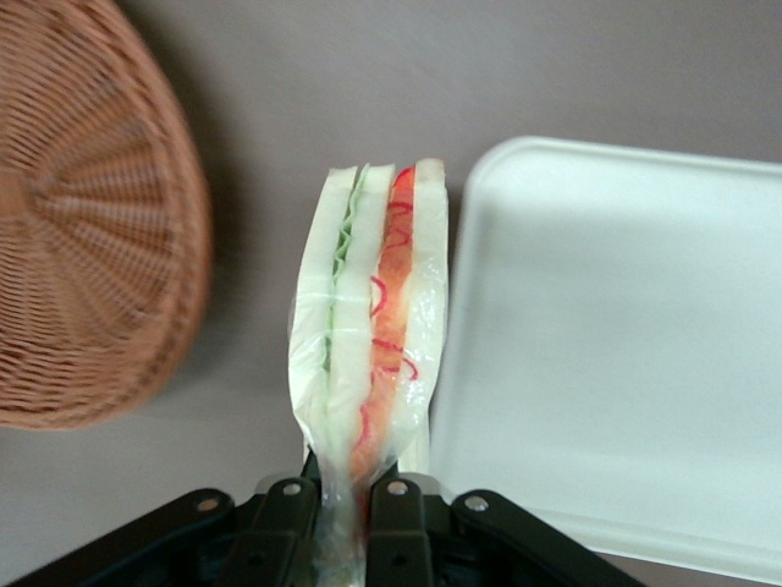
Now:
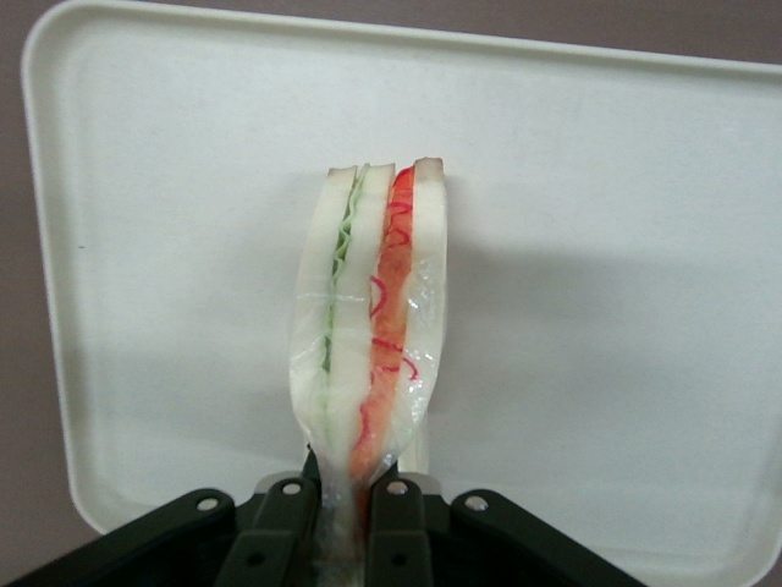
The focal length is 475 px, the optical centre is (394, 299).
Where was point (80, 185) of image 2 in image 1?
[478, 264]
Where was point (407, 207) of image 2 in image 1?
moved
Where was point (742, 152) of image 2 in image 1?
out of view
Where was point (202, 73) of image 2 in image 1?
[597, 187]
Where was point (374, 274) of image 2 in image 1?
moved
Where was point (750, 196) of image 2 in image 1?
out of view
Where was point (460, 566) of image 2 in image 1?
on the gripper
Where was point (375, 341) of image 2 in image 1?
moved
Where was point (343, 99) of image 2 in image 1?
[710, 211]
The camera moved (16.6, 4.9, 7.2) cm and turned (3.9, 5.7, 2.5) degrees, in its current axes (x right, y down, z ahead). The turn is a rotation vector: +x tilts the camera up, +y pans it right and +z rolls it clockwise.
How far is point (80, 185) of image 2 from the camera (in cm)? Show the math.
Match in image 1: (478, 264)
Lens distortion: small
With the camera's turn undone = (478, 264) rotated by (-3.9, -5.7, -2.5) degrees = (429, 294)
Disparity in x = 429 - 80 = 349 px
Pixels from centre = 429 - 394 = 35 px
Depth = (focal length * move right - pixels from centre * move ahead) / disparity = (475 * 16.6 - 35 * 7.2) / 349 = (7885 - 252) / 349 = 7633 / 349 = 21.9 cm
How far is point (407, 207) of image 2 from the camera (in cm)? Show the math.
Match in image 1: it moved, so can't triangulate
Depth by eye ~ 16.0 cm
